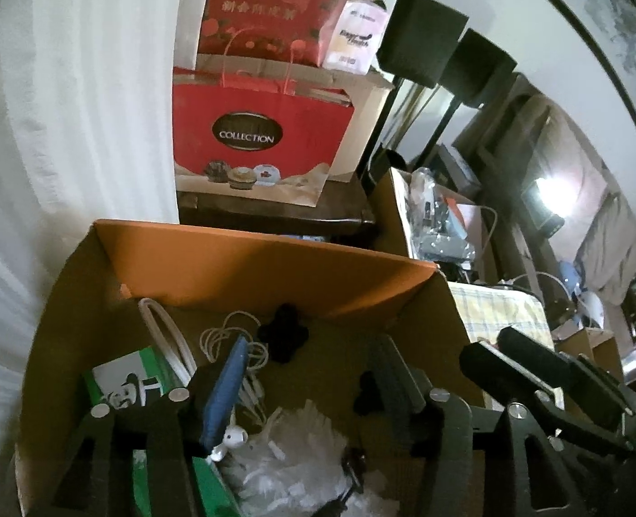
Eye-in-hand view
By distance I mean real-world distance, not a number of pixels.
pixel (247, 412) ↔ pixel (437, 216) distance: 581 millimeters
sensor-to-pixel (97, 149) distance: 191 millimeters
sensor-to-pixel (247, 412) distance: 166 millimeters
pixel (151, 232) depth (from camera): 142 millimeters
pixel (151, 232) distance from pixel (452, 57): 861 millimeters
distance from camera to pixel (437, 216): 603 millimeters
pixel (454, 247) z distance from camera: 554 millimeters
